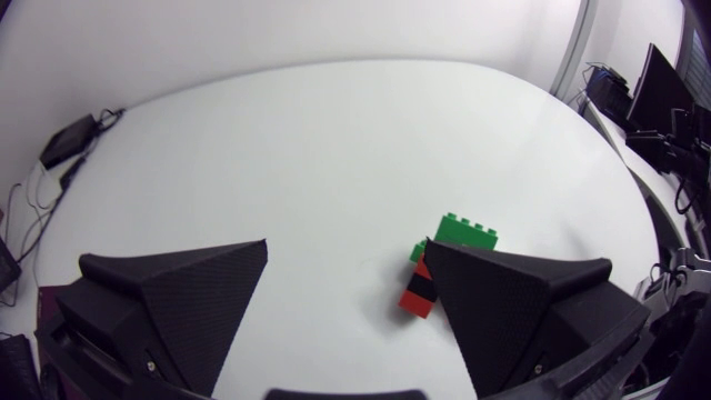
Input: how far away is point [214, 110] from the camera in this shot
Output: 0.488 m
Input: How far from point [482, 183] is point [270, 141]?
Output: 0.365 m
Input: Point [494, 131] and point [482, 183]: which one is nearer to the camera?
Output: point [482, 183]
Input: Let me know the depth of point [308, 241].
Output: 0.298 m
Input: How far from the camera would you say point [408, 367] is?
Output: 0.200 m
Input: Camera-to-point [293, 352] range?
Output: 0.210 m
